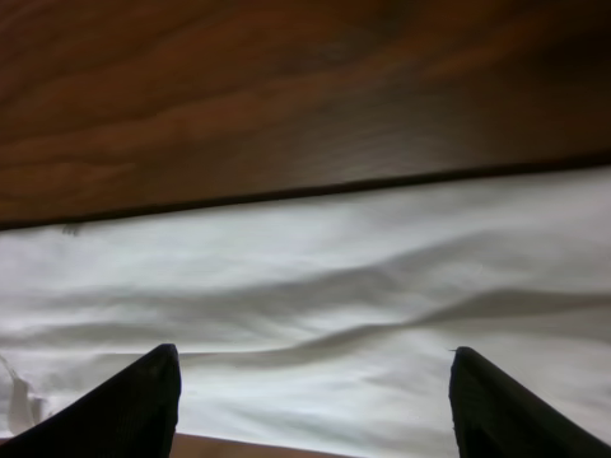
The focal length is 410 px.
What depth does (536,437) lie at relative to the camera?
0.195 feet

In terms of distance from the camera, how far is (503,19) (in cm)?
12.9

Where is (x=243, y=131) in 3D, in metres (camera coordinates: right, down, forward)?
(-0.027, -0.042, 0.179)

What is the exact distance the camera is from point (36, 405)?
1.112ft

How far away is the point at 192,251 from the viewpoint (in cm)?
21.6

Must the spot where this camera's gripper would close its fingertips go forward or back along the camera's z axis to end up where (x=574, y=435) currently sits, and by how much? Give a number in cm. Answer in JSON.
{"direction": "back", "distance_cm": 3.6}

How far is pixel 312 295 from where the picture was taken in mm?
203

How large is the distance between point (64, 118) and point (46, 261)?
92mm

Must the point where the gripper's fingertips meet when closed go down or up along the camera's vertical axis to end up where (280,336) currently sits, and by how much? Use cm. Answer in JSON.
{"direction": "down", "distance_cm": 2.2}

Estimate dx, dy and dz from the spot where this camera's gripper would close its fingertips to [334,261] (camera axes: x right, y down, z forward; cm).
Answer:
(1.1, -2.0, 9.6)

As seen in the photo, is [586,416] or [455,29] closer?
[455,29]

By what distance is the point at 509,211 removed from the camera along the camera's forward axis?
0.15m

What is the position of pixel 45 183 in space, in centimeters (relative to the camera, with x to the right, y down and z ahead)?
(-14.9, -2.6, 23.8)

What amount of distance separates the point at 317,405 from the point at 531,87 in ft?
0.64

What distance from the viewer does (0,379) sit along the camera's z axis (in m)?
0.33

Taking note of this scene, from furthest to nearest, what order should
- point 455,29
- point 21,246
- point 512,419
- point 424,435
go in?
point 21,246 → point 424,435 → point 455,29 → point 512,419

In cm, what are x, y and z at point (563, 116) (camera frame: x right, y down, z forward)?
(8.7, -3.8, 13.5)

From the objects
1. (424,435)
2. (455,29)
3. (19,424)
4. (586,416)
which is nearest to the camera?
(455,29)

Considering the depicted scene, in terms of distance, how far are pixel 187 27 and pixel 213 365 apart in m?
0.18

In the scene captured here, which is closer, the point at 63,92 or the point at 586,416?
the point at 586,416

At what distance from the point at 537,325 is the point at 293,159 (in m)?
0.12

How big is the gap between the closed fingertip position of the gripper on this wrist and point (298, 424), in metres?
0.18

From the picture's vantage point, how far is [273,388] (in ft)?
0.79

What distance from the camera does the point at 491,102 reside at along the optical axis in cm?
14.1

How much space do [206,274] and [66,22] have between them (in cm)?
13.3

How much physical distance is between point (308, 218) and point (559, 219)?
0.10m

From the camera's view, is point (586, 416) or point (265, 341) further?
point (265, 341)
